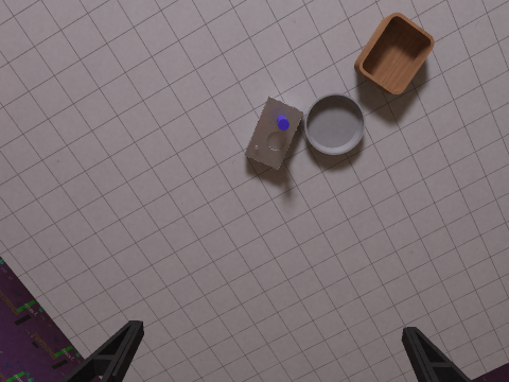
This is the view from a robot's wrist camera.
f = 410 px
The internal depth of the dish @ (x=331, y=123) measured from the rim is 1.3cm.
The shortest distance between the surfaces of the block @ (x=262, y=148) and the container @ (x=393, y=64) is 8.6cm.
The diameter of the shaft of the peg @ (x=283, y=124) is 1.3cm.
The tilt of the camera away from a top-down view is 15 deg.
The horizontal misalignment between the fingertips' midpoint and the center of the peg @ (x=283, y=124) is 5.1cm.
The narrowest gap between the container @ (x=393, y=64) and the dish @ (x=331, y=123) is 3.1cm.
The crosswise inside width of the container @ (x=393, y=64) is 6.0cm.
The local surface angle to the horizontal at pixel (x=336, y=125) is 0 deg.
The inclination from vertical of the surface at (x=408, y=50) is 90 deg.
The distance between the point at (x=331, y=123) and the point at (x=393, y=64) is 11.1cm.
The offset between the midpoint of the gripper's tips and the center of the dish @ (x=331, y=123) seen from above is 10.0cm.
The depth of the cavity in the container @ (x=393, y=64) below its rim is 2.5cm.
